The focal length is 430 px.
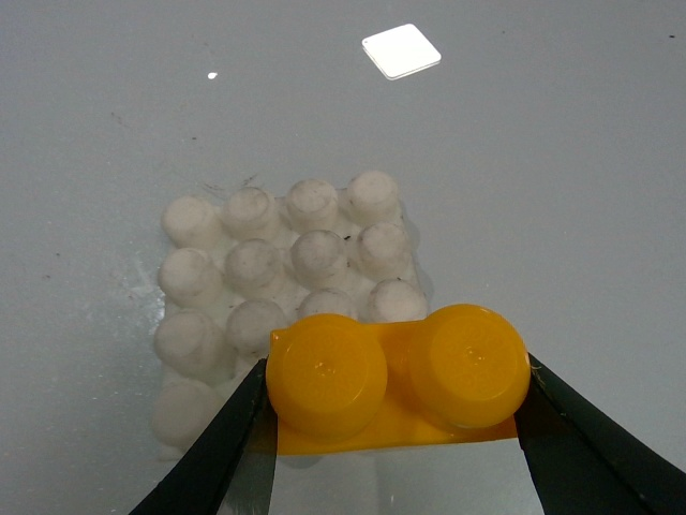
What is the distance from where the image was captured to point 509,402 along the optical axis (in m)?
0.082

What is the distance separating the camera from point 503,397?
81 millimetres

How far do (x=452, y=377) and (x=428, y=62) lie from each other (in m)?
0.282

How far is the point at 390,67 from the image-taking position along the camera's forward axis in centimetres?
30.7

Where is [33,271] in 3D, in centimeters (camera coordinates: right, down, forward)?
(-17.2, 0.5, 23.6)

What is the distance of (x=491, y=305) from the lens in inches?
8.53

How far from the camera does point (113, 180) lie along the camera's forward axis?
266mm

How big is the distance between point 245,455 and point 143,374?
0.515 ft

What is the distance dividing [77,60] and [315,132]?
8.11 inches

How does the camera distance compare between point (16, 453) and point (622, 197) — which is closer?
point (16, 453)

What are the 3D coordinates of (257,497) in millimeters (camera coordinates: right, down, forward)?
(-16, 44, 81)

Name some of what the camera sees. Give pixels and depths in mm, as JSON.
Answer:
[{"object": "yellow block", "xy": [396, 376], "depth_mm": 94}]

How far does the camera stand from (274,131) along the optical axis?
0.281 metres

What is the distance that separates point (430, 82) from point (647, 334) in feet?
0.677

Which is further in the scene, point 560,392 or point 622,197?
point 622,197

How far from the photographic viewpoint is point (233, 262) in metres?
0.185

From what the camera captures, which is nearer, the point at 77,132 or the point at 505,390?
the point at 505,390

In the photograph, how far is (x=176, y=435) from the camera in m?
0.148
